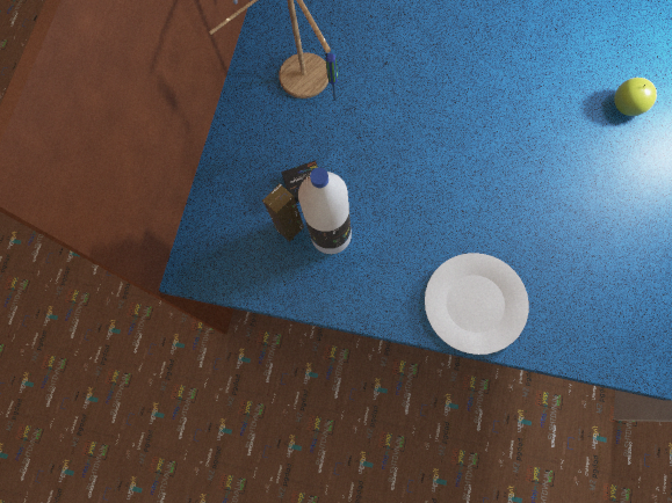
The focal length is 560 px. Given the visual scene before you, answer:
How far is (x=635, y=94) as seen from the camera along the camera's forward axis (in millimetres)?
1187

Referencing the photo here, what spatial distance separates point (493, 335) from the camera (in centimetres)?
112.1

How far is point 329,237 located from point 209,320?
0.64 metres

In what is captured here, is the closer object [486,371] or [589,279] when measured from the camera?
[589,279]

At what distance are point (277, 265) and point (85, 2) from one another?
0.61m

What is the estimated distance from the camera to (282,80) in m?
1.31

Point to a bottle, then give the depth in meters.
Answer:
(326, 210), 0.964 meters

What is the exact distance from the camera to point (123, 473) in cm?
167.7

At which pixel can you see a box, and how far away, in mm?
(283,212), 1064 mm

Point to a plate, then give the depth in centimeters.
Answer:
[476,304], 114.6 centimeters

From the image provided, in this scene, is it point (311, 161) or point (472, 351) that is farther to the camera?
point (311, 161)

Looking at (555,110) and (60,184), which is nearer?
(60,184)

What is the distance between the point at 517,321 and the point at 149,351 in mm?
1178

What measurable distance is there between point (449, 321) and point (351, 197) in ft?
1.13

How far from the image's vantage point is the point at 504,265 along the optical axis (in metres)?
1.15

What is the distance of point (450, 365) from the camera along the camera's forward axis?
1.71m

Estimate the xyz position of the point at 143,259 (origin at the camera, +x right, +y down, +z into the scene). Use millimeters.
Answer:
(-378, 15, 1096)

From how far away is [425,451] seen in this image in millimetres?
1646

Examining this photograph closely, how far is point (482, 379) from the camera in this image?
1695mm

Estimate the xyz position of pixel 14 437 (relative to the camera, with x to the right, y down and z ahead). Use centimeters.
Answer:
(-99.2, 57.5, 172.5)
